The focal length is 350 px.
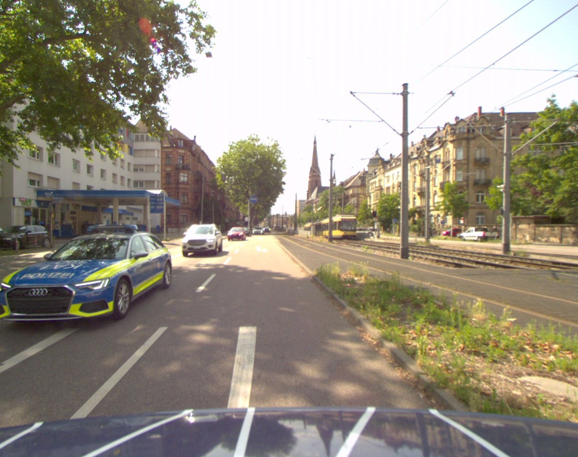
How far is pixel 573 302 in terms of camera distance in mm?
7735

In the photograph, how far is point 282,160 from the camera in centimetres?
7433

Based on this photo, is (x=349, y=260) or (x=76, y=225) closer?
(x=349, y=260)

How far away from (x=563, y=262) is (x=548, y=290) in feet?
32.2

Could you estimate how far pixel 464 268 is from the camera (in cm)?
1354

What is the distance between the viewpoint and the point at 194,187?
69996mm

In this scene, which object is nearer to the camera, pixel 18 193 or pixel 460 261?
pixel 460 261

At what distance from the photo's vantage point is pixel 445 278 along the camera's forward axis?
10820 mm

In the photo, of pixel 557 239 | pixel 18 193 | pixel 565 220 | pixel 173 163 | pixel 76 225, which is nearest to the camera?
pixel 18 193

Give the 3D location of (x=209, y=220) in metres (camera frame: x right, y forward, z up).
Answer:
(-14.77, 62.34, 1.45)

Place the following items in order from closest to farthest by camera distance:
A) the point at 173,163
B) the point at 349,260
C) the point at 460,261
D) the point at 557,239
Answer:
the point at 349,260 < the point at 460,261 < the point at 557,239 < the point at 173,163

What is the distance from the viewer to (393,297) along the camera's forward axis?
7512 mm

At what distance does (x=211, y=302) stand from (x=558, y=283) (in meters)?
8.89

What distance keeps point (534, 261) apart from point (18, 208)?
3866 cm

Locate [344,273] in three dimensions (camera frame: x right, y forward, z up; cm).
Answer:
(163, 1134, -141)

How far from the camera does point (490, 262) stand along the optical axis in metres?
17.4

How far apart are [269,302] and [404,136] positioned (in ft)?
36.3

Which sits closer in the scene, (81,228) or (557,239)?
(557,239)

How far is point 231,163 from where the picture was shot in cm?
7307

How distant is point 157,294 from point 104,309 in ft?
11.0

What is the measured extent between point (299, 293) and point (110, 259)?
4.72 m

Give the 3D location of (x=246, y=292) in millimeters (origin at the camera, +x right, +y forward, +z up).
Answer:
(-1129, 8745, -1590)

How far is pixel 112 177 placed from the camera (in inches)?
2014
